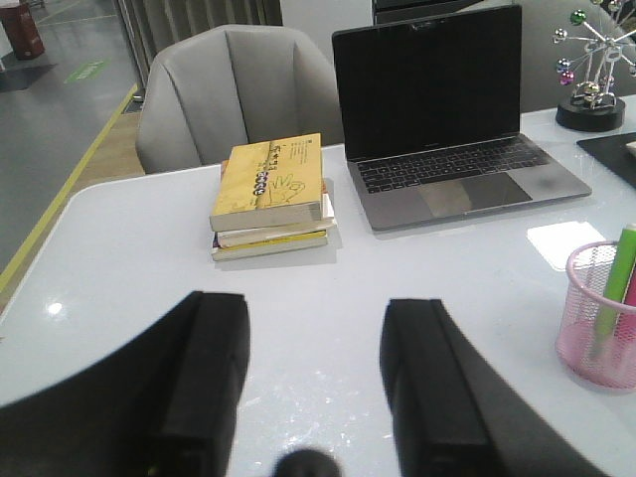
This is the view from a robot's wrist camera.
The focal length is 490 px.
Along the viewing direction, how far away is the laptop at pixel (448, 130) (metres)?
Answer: The laptop at pixel (448, 130) sits about 0.816 m away.
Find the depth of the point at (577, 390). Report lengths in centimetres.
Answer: Roughly 42.5 cm.
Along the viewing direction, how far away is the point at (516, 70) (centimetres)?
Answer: 78.9 cm or so.
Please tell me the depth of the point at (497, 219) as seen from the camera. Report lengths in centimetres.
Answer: About 64.6 cm from the camera.
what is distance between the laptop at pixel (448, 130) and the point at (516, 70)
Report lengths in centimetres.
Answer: My estimate is 13.9 cm.
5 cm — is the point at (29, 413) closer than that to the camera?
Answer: Nope.
